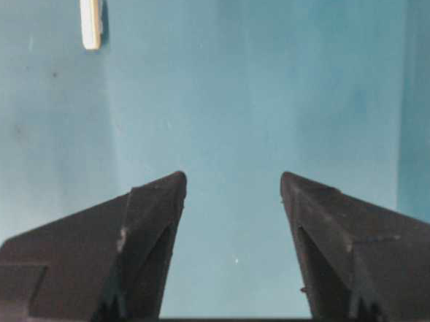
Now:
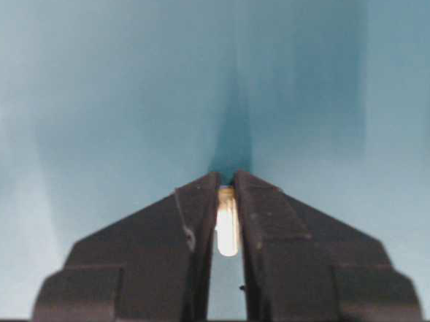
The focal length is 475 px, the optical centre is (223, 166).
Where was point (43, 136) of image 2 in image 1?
out of view
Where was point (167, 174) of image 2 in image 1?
[29, 14]
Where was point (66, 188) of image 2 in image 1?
out of view
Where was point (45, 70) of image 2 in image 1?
out of view
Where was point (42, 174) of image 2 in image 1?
out of view
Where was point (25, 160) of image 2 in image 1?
out of view
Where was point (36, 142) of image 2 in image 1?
out of view
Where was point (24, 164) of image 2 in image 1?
out of view
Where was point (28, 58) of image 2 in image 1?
out of view
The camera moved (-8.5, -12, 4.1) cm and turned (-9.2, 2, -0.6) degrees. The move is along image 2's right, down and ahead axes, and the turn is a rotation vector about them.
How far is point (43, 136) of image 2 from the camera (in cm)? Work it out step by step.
Same point in image 1: out of view, so can't triangulate
Depth by eye ≈ 17.7 cm
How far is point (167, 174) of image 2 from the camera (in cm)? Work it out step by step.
Same point in image 1: (29, 14)
Lens distortion: small
Without the rotation = (29, 14) rotated by (9.2, -2, 0.6) degrees = (-3, -81)
Shift in y = -81 − 174 = -255 px
Pixels from centre = -81 − 166 = -247 px
Depth = (focal length × move down − pixels from centre × move ahead) / shift = (475 × (-12) − (-247) × 4.1) / (-255) = (-5700 − (-1012.7)) / (-255) = -4687.3 / (-255) = 18.4 cm
